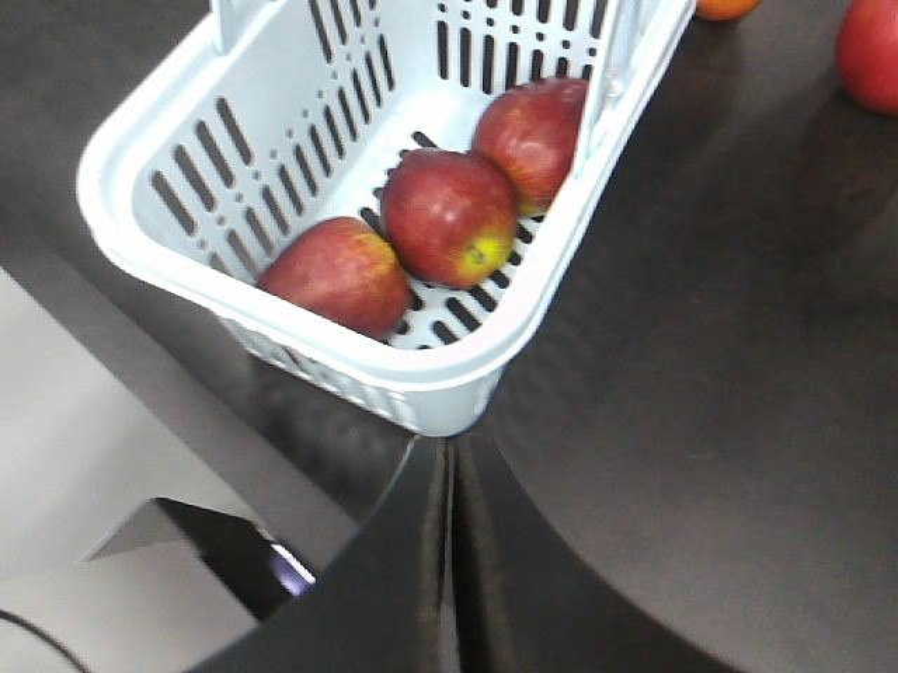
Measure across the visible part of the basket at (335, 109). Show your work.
Physical span ≈ 19.5 cm
Opposite edges: (187, 36), (584, 233)
Span in the image = sqrt((584 - 187)^2 + (233 - 36)^2) = 443 px
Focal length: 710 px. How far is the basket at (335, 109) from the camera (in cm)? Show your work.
Depth = focal length * physical span / span in the image = 710 * 19.5 / 443 = 31.3 cm
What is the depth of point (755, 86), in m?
0.47
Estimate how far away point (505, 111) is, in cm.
38.7
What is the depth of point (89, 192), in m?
0.27
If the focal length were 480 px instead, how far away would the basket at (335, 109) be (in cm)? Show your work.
Depth = focal length * physical span / span in the image = 480 * 19.5 / 443 = 21.1 cm
